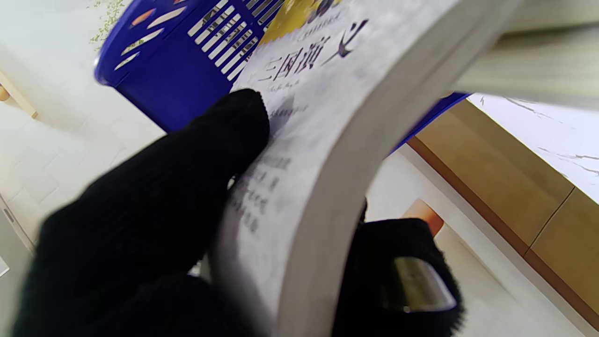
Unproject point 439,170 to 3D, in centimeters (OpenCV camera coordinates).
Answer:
(30.0, -1.4, 50.8)

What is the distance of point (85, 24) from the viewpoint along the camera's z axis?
0.602 metres

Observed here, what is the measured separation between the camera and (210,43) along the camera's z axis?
0.228m

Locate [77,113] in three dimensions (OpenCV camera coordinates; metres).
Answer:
(-0.465, -0.140, 0.555)

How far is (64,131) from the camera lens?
0.549m

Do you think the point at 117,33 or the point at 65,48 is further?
the point at 65,48

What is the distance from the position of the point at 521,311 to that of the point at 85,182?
89.8cm

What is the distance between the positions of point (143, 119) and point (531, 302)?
858mm

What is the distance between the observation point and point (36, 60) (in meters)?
0.592

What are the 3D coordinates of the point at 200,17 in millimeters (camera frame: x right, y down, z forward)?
(-77, -139, 220)

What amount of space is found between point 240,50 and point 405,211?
16.24 inches

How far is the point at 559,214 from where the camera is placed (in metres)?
0.498

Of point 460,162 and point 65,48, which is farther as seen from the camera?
point 65,48

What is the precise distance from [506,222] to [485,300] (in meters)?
0.156

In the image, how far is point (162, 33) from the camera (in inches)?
7.76

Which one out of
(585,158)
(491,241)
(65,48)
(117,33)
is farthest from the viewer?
(65,48)

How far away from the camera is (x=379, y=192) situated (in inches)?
19.72

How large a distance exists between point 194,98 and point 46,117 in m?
0.563

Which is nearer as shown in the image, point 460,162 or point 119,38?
point 119,38

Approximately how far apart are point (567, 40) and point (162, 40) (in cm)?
24.1

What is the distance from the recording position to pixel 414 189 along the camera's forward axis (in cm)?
50.0

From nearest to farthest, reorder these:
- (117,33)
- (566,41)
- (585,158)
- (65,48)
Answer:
1. (566,41)
2. (117,33)
3. (585,158)
4. (65,48)

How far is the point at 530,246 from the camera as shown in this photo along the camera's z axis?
498mm
